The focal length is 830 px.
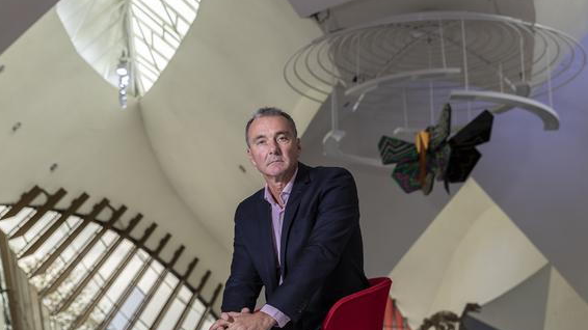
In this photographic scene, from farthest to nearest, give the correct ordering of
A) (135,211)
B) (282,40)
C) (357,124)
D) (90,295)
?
(135,211), (90,295), (357,124), (282,40)

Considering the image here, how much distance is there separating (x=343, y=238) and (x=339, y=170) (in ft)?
0.86

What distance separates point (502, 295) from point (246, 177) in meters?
9.18

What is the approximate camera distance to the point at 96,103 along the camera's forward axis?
22927 mm

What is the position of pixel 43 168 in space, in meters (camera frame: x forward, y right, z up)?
(22.54, -6.86, -0.10)

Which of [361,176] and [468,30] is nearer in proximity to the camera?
[468,30]

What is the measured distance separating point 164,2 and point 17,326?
8694 millimetres

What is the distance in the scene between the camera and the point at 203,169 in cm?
2504

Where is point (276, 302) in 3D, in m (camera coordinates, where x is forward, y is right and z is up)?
(2.37, -0.05, -0.39)

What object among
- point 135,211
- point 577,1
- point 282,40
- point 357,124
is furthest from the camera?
point 135,211

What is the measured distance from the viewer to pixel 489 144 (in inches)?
751

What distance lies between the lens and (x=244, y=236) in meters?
2.71

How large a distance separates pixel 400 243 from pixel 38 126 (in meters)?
9.87

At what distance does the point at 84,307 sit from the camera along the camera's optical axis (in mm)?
22265

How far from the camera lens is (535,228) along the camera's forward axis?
19.3m

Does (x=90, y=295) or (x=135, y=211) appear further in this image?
(x=135, y=211)

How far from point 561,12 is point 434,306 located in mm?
19629

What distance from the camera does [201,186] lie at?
86.4 feet

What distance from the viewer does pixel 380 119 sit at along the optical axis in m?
18.6

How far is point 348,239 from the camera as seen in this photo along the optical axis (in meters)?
2.53

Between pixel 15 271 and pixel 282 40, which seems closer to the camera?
pixel 282 40

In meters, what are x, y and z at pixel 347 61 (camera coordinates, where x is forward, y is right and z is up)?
(14.47, 0.93, 1.80)

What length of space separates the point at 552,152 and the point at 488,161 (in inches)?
55.4
